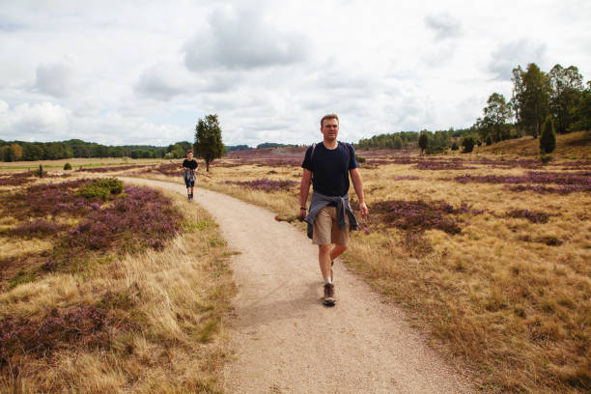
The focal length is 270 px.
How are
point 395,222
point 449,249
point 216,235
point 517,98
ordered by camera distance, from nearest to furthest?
point 449,249
point 216,235
point 395,222
point 517,98

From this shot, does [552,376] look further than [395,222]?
No

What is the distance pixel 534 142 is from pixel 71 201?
8060cm

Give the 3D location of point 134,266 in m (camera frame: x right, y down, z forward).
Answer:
(-4.26, 1.83, 7.21)

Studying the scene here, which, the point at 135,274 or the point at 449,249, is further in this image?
the point at 449,249

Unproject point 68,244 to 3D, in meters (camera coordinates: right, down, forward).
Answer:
(-8.35, 1.75, 9.98)

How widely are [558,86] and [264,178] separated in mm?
76489

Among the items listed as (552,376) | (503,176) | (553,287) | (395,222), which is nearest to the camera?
(552,376)

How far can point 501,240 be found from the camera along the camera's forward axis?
9.00m

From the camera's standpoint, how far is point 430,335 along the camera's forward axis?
424 cm

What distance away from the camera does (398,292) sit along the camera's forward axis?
5.61m

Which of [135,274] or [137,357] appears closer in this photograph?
[137,357]

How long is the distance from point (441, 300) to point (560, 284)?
9.06 feet

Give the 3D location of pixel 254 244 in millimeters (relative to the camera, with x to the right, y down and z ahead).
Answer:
(-1358, 1582, 8992)

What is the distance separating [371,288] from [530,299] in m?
2.94

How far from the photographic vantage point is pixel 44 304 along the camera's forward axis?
5820 mm

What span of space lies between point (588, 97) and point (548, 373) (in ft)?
235

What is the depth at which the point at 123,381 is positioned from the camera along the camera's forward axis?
10.8ft

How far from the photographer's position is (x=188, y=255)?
795 cm

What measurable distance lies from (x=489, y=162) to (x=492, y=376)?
4838 centimetres

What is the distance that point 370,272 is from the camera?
21.5 ft

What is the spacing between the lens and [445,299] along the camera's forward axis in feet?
17.3

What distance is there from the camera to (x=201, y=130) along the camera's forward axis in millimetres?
48562
